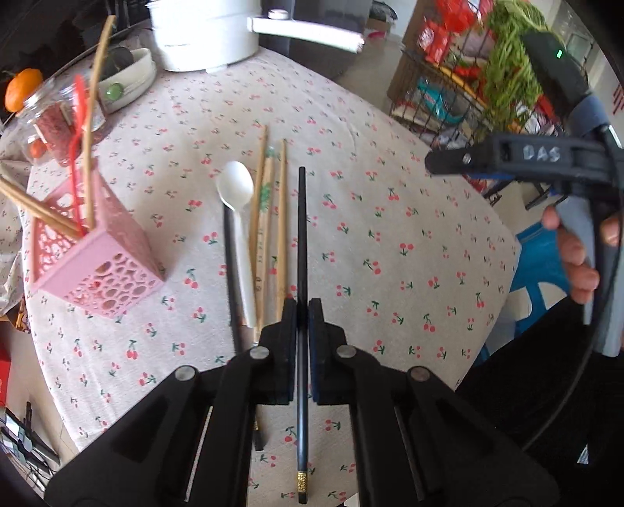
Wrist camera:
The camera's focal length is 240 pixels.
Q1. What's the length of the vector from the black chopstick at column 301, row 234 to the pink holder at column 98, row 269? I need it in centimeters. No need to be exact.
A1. ~13 cm

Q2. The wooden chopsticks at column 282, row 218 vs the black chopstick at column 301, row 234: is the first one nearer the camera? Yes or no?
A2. no

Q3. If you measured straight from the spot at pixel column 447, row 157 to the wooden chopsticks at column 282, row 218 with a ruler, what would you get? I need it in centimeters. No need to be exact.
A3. ~15 cm

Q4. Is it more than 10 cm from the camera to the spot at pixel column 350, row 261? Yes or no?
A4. yes

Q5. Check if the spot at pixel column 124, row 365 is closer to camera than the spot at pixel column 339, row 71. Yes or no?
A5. yes

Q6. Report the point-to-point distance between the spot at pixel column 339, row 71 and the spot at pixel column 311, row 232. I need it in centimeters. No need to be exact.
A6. ~105 cm

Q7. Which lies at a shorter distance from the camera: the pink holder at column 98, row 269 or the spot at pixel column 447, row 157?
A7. the pink holder at column 98, row 269

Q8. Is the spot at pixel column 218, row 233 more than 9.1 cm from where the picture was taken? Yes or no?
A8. yes

